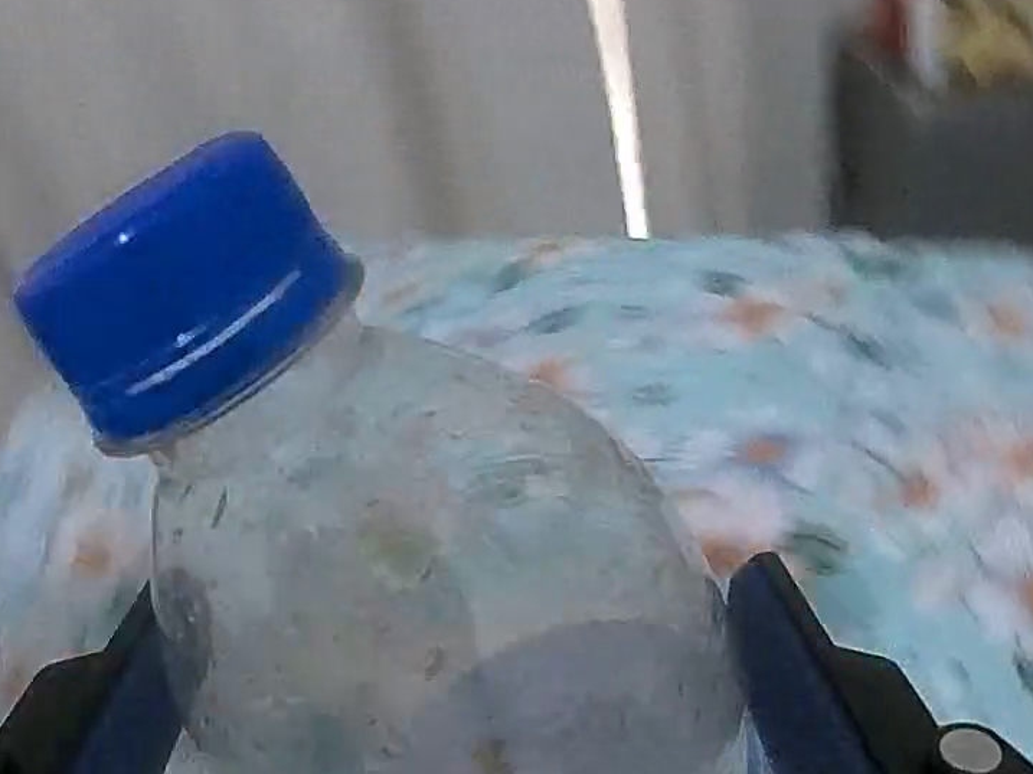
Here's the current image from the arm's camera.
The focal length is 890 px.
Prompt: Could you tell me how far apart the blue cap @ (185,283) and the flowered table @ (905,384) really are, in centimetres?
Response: 37.5 cm

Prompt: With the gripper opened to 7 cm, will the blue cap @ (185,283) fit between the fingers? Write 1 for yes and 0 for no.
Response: 1

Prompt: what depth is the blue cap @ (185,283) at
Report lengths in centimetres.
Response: 8.0 cm

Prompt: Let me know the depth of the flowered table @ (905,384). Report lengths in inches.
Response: 14.7 in

